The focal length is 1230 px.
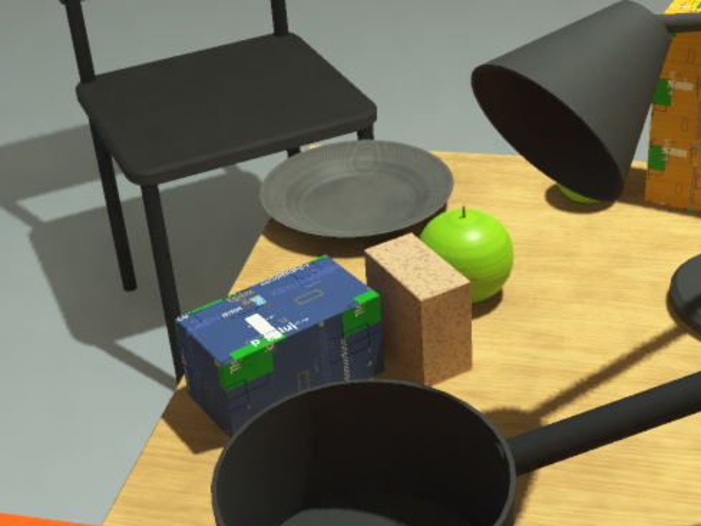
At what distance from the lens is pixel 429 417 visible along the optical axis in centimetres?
75.2

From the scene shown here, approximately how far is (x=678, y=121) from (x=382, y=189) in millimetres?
270

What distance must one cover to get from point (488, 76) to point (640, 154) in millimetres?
2161

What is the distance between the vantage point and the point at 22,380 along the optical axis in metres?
2.249

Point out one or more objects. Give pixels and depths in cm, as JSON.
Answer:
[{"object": "pot", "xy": [416, 469], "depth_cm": 78.0}, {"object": "plate", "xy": [356, 188], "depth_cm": 113.6}, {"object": "box", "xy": [280, 341], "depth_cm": 83.7}]

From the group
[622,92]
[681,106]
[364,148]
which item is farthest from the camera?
[364,148]

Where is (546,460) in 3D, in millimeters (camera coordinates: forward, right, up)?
(694, 111, -112)

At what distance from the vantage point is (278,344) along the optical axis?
83.8cm

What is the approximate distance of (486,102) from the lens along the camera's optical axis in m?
0.745

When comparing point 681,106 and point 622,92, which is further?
point 681,106

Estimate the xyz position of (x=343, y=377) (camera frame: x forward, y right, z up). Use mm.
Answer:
(888, -5, -83)

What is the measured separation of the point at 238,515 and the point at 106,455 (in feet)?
4.536

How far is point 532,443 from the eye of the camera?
0.693 m

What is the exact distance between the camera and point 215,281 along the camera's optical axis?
8.142 ft

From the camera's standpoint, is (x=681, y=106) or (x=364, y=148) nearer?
(x=681, y=106)

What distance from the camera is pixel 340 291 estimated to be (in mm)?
879

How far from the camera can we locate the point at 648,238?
1039mm

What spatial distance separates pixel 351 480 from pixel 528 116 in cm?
25.8
